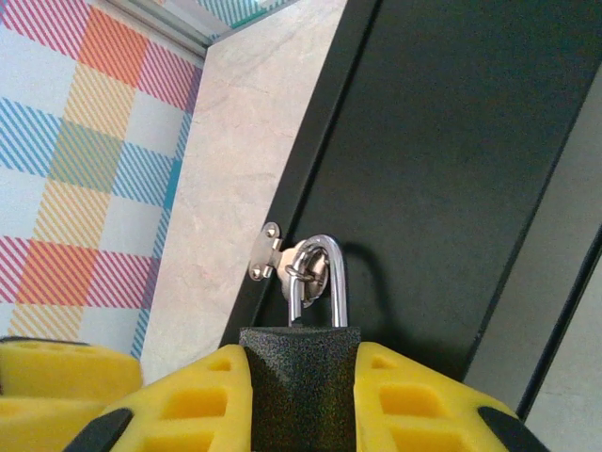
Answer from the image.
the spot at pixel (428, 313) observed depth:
3.8 in.
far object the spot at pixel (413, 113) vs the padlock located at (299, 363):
The spot at pixel (413, 113).
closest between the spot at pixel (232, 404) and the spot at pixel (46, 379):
The spot at pixel (232, 404).
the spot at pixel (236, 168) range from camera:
18.9 in.
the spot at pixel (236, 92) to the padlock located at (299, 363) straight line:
19.6 in.
